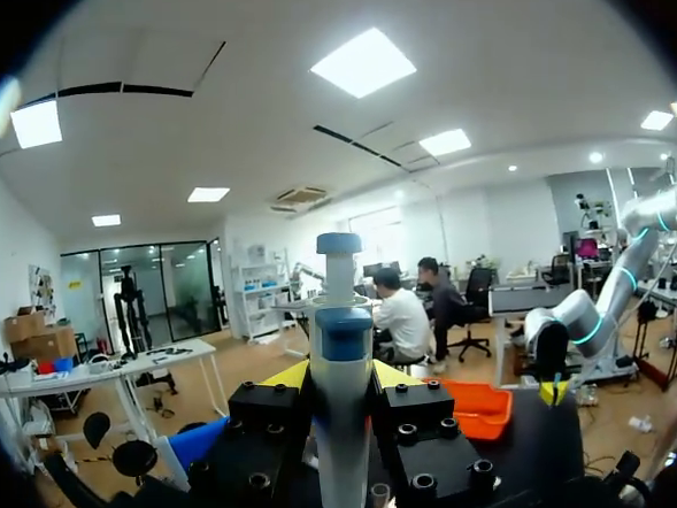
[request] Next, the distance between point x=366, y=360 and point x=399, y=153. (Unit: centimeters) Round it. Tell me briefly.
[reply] Point x=366, y=360 and point x=399, y=153 sit about 345 centimeters from each other.
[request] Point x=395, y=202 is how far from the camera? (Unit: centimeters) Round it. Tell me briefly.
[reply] Point x=395, y=202 sits 537 centimeters from the camera.
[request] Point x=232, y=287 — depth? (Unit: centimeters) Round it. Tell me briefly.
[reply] From the viewpoint of this photo, point x=232, y=287 is 461 centimeters away.
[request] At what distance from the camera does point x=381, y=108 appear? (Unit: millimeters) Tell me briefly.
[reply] From the viewpoint of this photo, point x=381, y=108 is 2045 millimeters away.
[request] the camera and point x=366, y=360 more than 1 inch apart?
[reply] Yep.
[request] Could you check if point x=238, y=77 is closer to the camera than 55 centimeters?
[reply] Nope.
